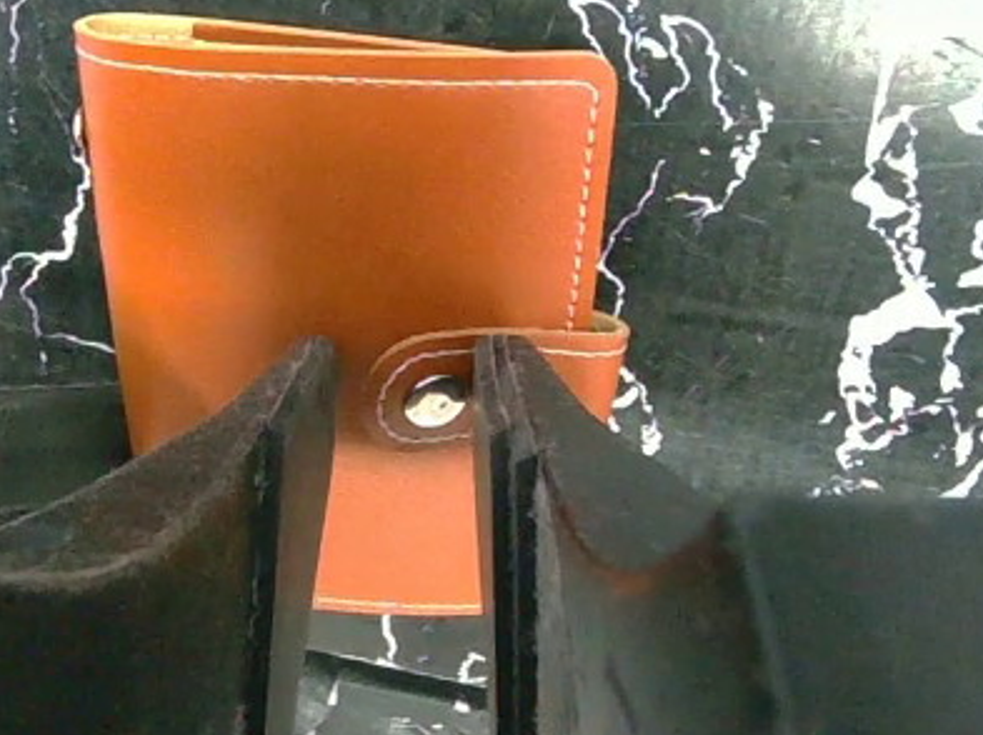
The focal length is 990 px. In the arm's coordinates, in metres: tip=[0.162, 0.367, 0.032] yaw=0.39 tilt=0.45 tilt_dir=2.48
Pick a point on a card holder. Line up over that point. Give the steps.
Card holder: pixel (381, 196)
Spot straight below the gripper: (403, 355)
Gap right in the image ≈ -0.004 m
Gap up in the image ≈ 0.025 m
Image right, in the arm's axes = (cos(yaw), sin(yaw)) = (cos(0.39), sin(0.39)) = (0.925, 0.380)
Image up, in the arm's axes = (-sin(yaw), cos(yaw)) = (-0.380, 0.925)
Move = gap right × image right + gap up × image up = -0.004 × (0.925, 0.380) + 0.025 × (-0.380, 0.925) = (-0.013, 0.022) m
Target = tip + move = (0.162, 0.367) + (-0.013, 0.022) = (0.149, 0.389) m
Length of the move = √((-0.013)² + 0.022²) = 0.026 m
Lined up before the move (within 0.02 m)? 0.026 ≥ 0.02, so no
